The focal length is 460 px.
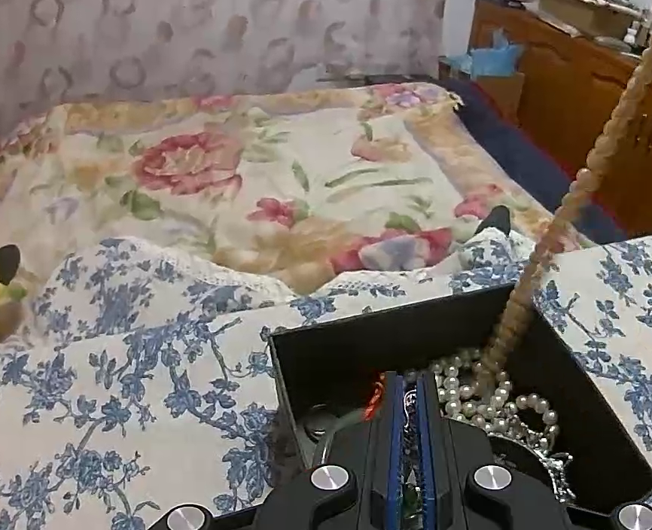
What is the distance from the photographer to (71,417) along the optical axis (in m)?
0.222

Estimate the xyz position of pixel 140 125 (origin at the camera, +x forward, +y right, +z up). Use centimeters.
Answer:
(113.4, -50.7, 36.6)

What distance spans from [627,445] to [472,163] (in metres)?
0.948

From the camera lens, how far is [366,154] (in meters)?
1.040

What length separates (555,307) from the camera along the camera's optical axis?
28.8 cm

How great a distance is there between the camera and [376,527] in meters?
0.072

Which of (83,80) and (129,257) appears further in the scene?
(83,80)

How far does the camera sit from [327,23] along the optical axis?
1.834 m

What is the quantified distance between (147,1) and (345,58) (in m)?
0.928

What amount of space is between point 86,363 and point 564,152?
5.791 feet

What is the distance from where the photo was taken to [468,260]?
60.6 cm

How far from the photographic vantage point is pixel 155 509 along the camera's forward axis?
18.9 centimetres

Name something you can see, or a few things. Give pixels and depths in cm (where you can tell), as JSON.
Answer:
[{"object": "flowered blanket", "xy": [260, 181], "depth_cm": 93.7}, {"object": "pearl necklace", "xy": [607, 136]}]

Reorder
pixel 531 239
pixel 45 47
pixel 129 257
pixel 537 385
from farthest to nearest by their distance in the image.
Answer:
pixel 45 47 > pixel 531 239 > pixel 129 257 > pixel 537 385

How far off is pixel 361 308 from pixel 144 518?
17.6 cm

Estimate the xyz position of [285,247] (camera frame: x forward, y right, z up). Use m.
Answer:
(0.759, -0.066, 0.029)

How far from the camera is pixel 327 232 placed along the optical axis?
797mm

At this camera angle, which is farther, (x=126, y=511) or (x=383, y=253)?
(x=383, y=253)
